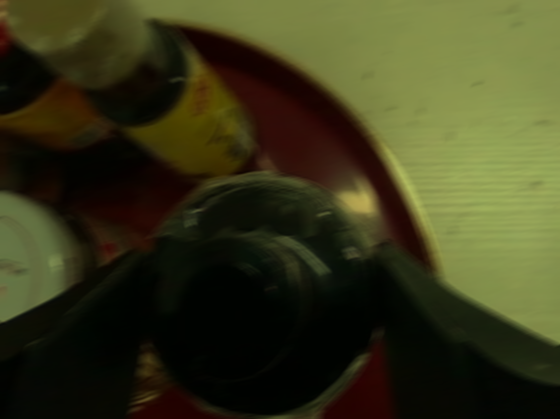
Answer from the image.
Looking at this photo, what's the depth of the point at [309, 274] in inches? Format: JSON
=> {"answer_in": 4.8}
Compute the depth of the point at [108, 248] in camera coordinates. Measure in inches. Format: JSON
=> {"answer_in": 8.7}
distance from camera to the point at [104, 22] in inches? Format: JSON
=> {"answer_in": 5.3}
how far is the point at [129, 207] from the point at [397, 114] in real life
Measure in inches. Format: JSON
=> {"answer_in": 5.5}
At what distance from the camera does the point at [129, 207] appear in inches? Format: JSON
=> {"answer_in": 11.2}
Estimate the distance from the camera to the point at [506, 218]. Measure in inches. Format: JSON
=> {"answer_in": 10.2}
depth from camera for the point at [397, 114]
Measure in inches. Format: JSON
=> {"answer_in": 10.8}
